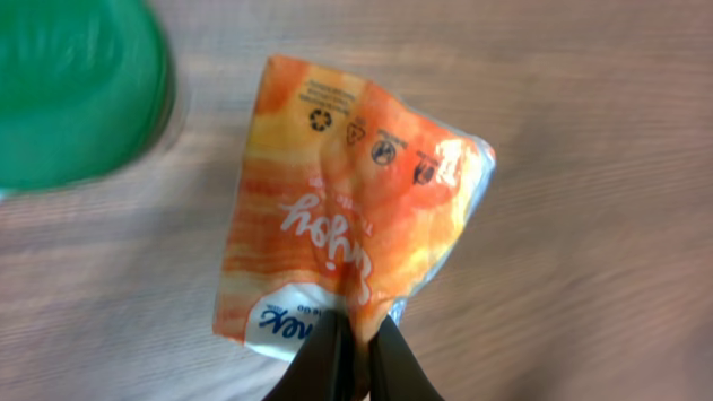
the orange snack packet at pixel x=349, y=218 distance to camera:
8.2 centimetres
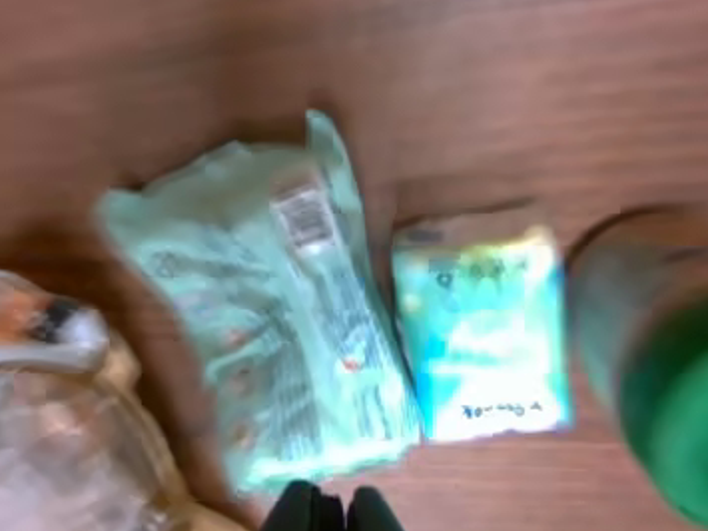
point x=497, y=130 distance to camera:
21.5 centimetres
